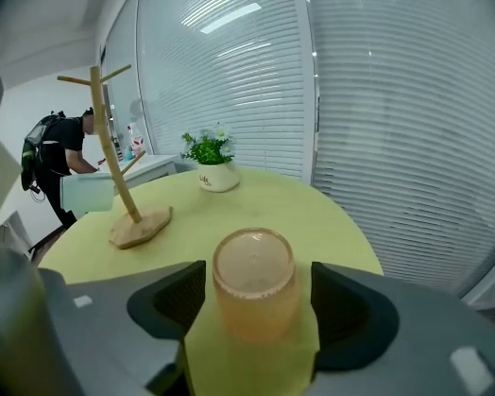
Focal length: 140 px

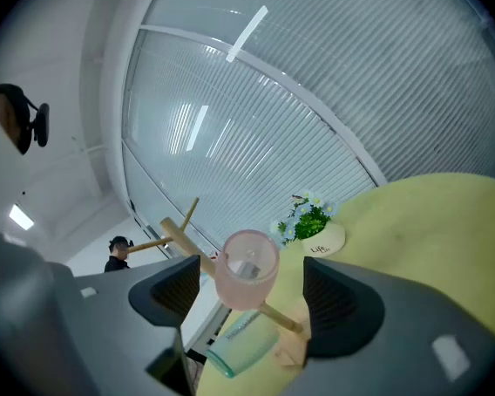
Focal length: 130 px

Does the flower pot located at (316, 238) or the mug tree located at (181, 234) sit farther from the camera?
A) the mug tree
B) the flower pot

B

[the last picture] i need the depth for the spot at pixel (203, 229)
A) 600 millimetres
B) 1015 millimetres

B

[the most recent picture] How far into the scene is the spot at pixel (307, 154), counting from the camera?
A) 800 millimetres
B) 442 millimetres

B

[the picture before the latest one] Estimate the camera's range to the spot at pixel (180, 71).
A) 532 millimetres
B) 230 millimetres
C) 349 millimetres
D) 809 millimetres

A

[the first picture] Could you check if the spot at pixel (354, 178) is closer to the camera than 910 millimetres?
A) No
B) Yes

B

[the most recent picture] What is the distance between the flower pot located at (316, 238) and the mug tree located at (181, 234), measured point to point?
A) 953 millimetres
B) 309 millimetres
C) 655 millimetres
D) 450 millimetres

B

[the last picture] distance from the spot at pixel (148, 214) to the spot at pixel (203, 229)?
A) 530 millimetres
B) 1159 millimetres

B

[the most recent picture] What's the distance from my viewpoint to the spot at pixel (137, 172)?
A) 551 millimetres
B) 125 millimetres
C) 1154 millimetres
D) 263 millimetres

C

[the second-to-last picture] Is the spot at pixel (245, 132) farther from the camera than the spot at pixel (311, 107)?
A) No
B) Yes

B

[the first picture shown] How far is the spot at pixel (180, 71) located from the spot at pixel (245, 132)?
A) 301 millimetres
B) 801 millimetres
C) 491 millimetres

C

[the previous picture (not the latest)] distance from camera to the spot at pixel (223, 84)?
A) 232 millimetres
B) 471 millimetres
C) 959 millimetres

B

